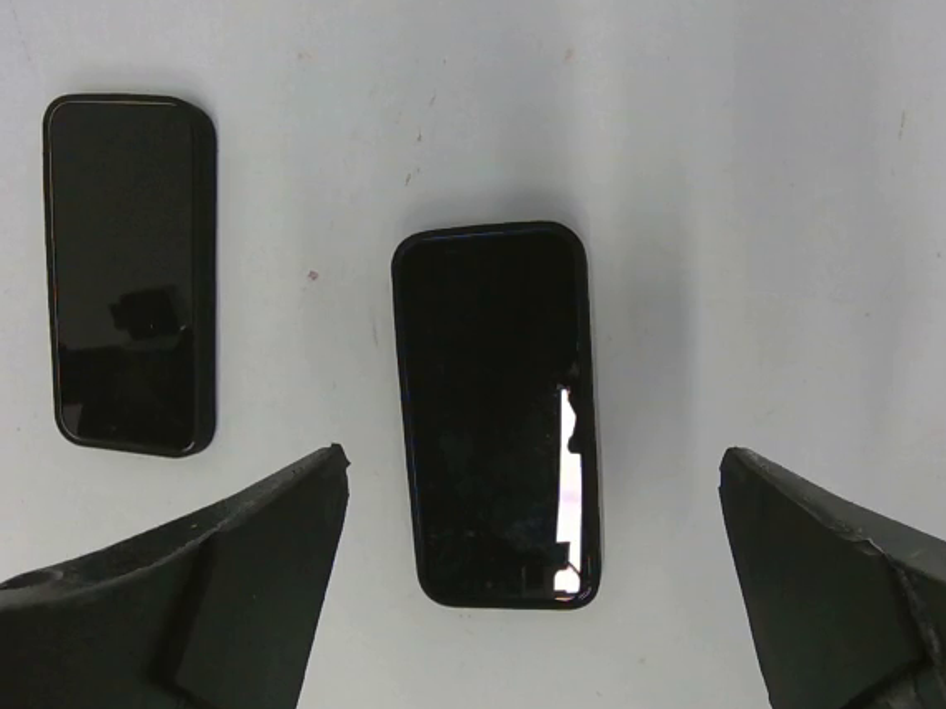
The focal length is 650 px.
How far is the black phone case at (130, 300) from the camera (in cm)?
27.9
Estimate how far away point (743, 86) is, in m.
0.23
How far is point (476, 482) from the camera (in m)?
0.26
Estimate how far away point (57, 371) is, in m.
0.29
